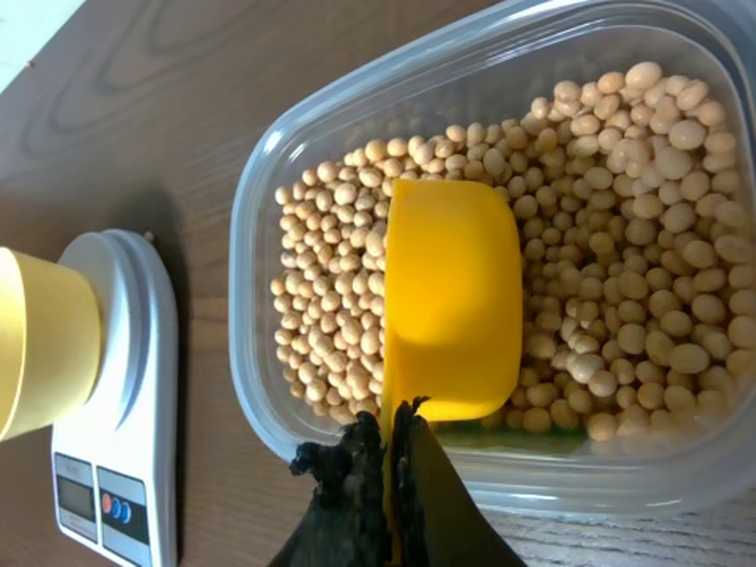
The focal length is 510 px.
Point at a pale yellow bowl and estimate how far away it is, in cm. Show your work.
Position in the image: (33, 331)
Edge pixels: (33, 257), (33, 429)
Apparent size = 429 - 257 = 172 px
Real size ≈ 10.0 cm
Distance from the camera = focal length · real size / apparent size = 510 · 10.0 / 172 = 29.7 cm
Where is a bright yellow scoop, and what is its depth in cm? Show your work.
Position in the image: (452, 273)
Edge pixels: (451, 420), (457, 182)
Apparent size = √((457 - 451)² + (420 - 182)²) = 238 px
Real size ≈ 6.1 cm
Distance from the camera = focal length · real size / apparent size = 510 · 6.1 / 238 = 13.1 cm
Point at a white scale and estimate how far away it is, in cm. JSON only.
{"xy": [114, 438], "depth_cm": 32.9}
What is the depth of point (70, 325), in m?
0.296
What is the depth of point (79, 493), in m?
0.363
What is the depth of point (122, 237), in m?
0.340
